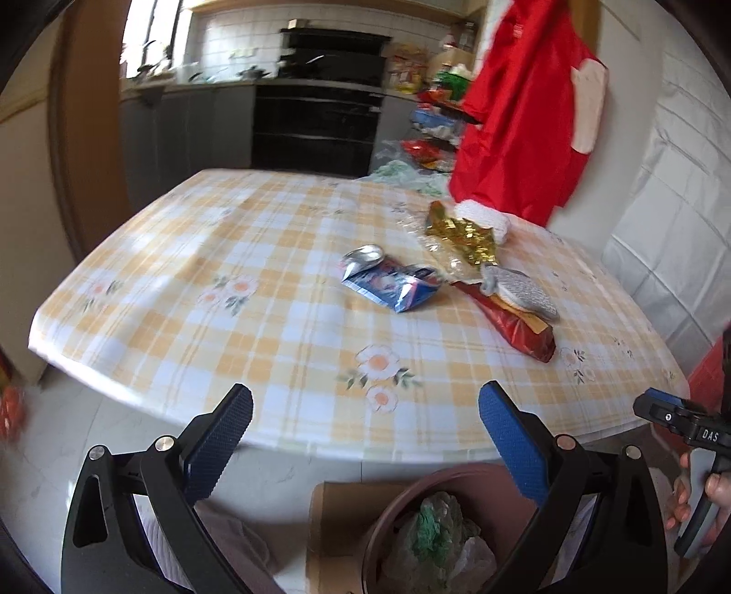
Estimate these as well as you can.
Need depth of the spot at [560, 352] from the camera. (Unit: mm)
305 mm, roughly.
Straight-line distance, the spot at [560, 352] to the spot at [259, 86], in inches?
85 in or so.
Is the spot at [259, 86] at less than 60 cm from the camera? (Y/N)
N
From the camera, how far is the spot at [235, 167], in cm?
The spot at [235, 167] sits about 182 cm away.
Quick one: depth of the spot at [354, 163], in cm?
Maybe 188 cm.
